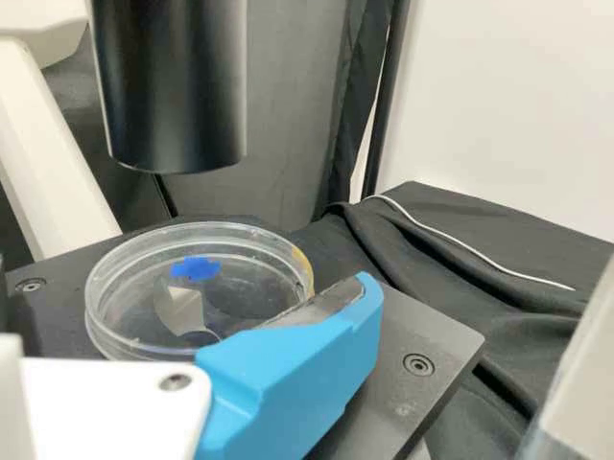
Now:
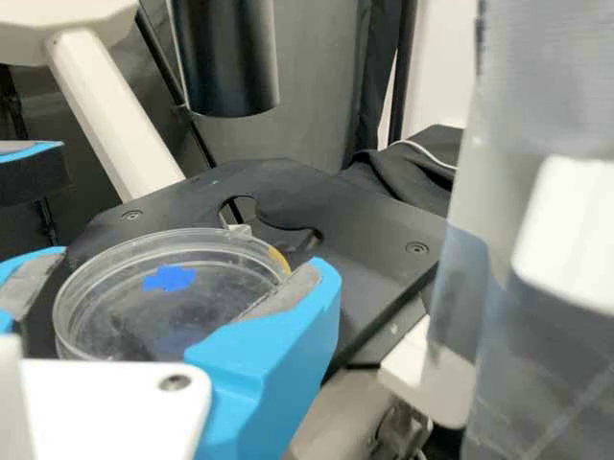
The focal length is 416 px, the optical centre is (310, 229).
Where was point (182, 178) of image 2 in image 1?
[119, 233]
